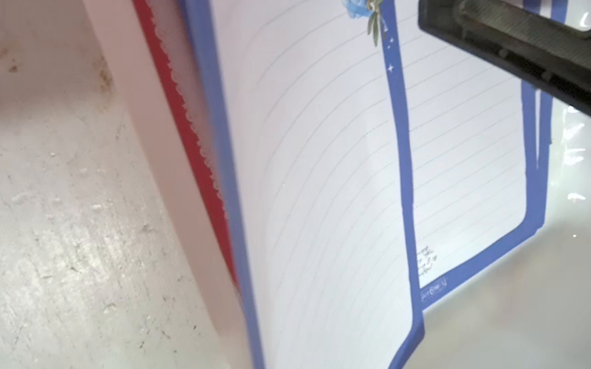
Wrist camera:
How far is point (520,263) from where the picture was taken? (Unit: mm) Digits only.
272

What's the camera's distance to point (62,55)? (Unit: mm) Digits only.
137

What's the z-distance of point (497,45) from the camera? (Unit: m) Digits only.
0.154

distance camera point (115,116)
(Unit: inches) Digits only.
5.9

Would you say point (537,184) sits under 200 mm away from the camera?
nope

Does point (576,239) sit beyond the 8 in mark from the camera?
yep

